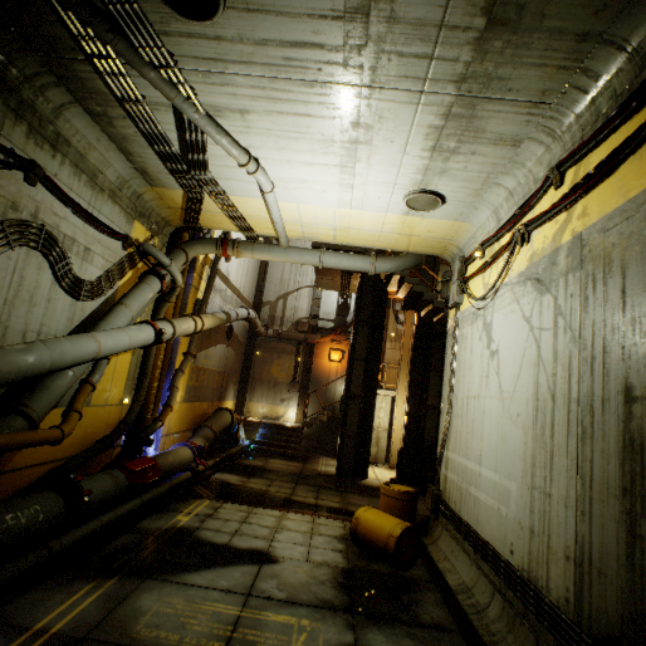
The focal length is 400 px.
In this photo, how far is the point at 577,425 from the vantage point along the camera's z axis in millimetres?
4662

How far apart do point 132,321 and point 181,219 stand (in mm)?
3362

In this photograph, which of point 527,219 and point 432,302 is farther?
point 432,302

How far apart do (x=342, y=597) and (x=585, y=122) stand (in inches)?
295

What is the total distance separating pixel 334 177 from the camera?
314 inches

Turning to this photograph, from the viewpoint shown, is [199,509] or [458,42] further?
[199,509]

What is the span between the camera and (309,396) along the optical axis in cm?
2073

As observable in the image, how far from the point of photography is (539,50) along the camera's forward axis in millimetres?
4656

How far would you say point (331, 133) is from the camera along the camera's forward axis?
6637 millimetres

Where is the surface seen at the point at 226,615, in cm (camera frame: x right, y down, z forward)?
(-124, 375, 521)

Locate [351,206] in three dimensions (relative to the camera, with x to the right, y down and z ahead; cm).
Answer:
(64, -263, 907)

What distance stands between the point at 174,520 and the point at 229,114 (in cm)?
779

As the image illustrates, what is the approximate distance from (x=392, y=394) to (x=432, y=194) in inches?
551

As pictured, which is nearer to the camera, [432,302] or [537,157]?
[537,157]

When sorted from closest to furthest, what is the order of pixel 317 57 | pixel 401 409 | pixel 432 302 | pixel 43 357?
pixel 317 57, pixel 43 357, pixel 432 302, pixel 401 409

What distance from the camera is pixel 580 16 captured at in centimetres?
421

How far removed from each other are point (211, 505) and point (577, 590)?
765cm

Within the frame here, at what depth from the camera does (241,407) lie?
22442 mm

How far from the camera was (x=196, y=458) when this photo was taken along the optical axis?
11563mm

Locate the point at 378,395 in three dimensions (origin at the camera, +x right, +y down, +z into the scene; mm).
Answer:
(2835, 3665, 20531)

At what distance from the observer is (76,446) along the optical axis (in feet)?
28.3

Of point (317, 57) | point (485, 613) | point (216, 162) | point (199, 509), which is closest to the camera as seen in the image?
point (317, 57)

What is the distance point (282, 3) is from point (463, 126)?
10.1ft
